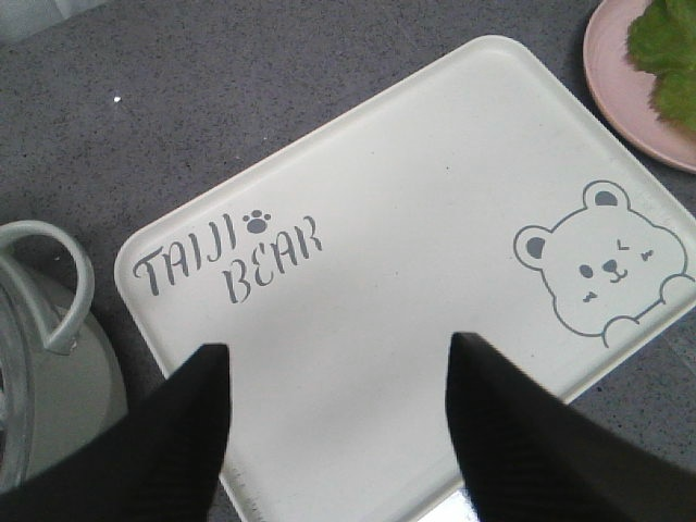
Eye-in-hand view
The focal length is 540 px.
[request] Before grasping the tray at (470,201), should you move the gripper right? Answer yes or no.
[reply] Yes
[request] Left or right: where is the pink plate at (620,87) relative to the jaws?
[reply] My answer: right.
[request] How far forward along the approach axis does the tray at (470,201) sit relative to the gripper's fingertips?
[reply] Still 29.2 cm.
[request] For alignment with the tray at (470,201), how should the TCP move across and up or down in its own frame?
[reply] Move the gripper 10.9 cm right and 5.5 cm down.
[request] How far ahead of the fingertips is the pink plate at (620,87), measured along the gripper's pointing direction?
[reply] 35.3 cm forward.
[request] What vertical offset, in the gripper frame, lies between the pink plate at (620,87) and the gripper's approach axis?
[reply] Offset is 2.3 cm up.
